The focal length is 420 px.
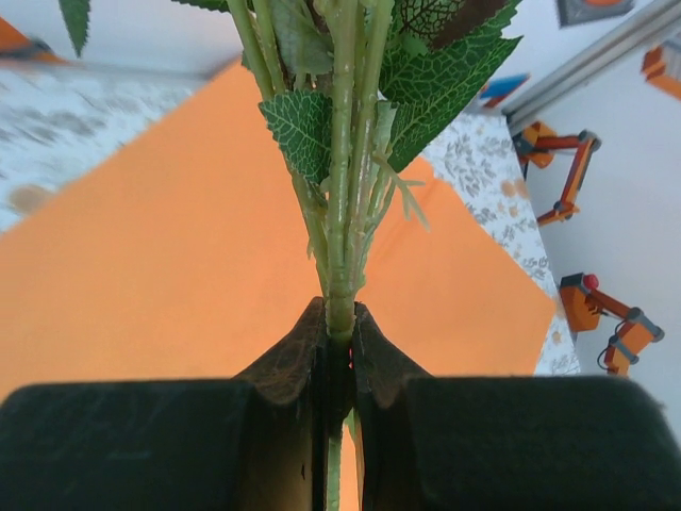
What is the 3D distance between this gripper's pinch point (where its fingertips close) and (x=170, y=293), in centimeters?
28.8

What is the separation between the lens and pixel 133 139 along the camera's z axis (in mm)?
412

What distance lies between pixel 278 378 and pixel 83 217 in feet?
1.215

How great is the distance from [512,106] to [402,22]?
2.305ft

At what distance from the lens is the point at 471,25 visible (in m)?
0.109

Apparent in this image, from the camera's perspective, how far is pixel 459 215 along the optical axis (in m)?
0.587

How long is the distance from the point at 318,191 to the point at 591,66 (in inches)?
26.79

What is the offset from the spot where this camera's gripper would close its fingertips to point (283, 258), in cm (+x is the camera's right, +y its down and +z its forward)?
(-5.8, -1.7, 30.1)

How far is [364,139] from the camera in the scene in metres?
0.109

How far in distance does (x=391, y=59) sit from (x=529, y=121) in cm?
71.6

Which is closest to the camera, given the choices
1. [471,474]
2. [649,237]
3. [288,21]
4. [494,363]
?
[471,474]

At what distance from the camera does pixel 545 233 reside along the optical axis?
725 millimetres

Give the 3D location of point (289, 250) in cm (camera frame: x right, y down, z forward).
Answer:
(-5.1, -0.6, 45.6)

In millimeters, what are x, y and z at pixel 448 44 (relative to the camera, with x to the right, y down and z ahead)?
(30, -57, 111)

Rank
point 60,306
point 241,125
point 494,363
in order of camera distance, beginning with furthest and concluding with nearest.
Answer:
point 494,363 > point 241,125 > point 60,306

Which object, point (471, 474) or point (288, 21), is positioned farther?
point (288, 21)

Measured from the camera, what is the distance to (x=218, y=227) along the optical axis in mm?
427

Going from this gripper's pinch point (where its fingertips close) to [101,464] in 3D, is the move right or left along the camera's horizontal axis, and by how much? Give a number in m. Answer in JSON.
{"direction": "left", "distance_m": 0.018}

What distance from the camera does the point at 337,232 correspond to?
4.54 inches

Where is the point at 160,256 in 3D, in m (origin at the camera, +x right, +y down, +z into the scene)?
(-0.167, 0.000, 0.394)

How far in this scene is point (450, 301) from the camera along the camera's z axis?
53.9cm

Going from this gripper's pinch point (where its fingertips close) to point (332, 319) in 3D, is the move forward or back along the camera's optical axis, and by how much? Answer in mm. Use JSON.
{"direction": "back", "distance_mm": 29}

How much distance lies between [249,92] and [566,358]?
0.574m

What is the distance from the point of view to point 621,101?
0.602m

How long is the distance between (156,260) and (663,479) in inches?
16.20

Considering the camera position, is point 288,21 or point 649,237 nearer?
point 288,21

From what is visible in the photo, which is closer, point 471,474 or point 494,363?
point 471,474
